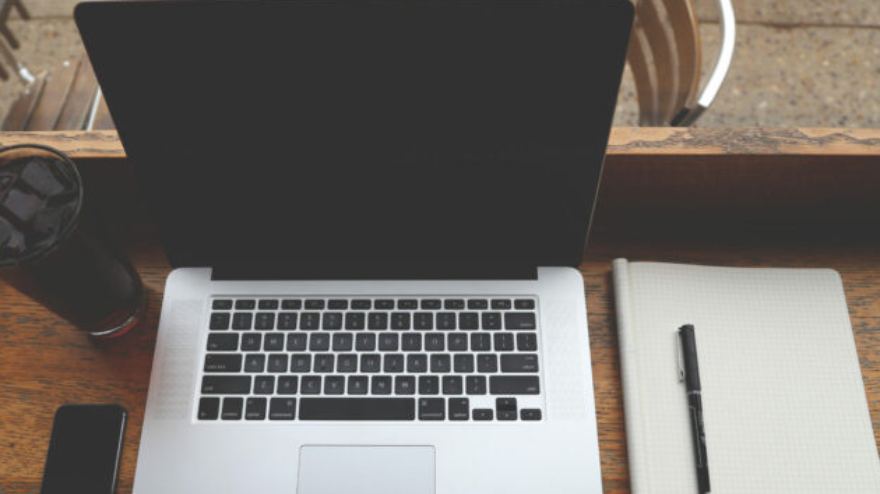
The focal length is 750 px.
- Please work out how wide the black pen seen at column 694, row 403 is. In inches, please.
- 0.4 inches or so.
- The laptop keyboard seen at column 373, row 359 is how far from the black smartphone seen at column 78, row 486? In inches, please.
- They're about 9.5 inches apart.
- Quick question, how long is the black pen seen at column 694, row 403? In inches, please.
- That's around 5.2 inches.
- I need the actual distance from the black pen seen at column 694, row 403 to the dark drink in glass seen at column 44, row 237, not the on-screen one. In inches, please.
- 20.1 inches
